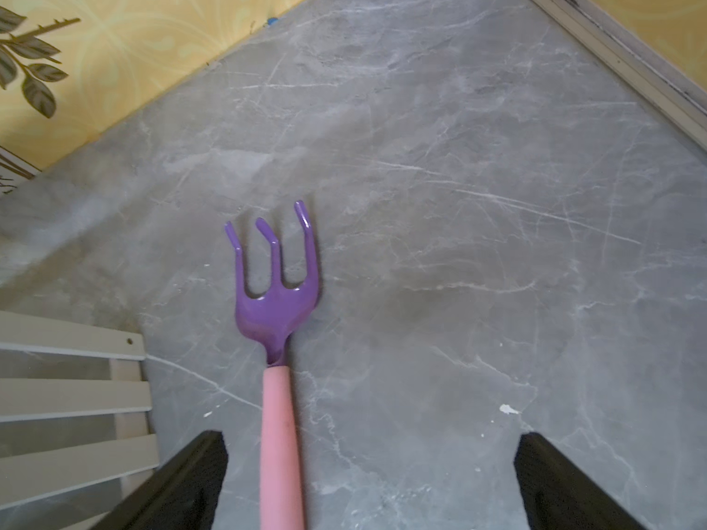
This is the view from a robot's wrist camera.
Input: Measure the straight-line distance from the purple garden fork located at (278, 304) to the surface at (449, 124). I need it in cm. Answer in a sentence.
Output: It's about 19.3 cm.
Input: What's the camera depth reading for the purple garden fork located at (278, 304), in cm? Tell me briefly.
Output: 24.0 cm.
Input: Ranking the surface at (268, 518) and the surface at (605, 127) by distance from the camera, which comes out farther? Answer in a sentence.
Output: I'd go with the surface at (605, 127).
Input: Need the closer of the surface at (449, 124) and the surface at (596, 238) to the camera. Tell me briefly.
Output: Should be the surface at (596, 238).
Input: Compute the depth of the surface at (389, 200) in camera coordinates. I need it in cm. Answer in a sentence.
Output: The camera is 25.1 cm from the surface at (389, 200).
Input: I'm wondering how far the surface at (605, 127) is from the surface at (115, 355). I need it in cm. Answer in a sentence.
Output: It's about 39.9 cm.
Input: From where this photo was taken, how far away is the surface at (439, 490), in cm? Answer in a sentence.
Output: The camera is 18.1 cm from the surface at (439, 490).
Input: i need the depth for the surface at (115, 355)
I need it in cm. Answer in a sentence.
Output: I'd say 24.8 cm.
